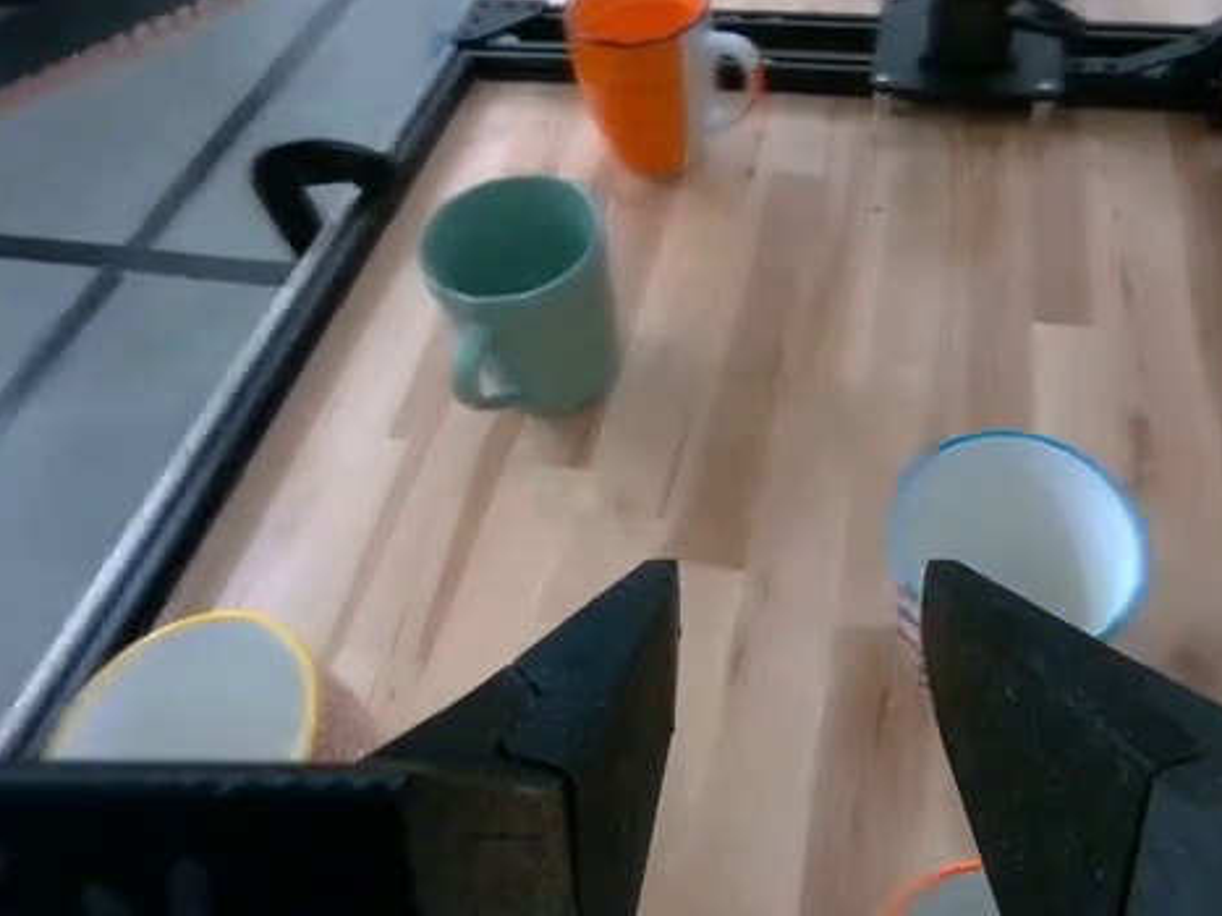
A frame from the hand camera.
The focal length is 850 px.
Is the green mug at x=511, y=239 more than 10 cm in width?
no
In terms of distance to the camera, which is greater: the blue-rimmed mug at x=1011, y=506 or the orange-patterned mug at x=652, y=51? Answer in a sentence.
In terms of distance to the camera, between the blue-rimmed mug at x=1011, y=506 and the orange-patterned mug at x=652, y=51 the larger belongs to the orange-patterned mug.
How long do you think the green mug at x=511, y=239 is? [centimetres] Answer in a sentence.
In real life, the green mug at x=511, y=239 is about 11.6 cm long.
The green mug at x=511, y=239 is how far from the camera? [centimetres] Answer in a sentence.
The distance between the lens and the green mug at x=511, y=239 is 44.2 cm.
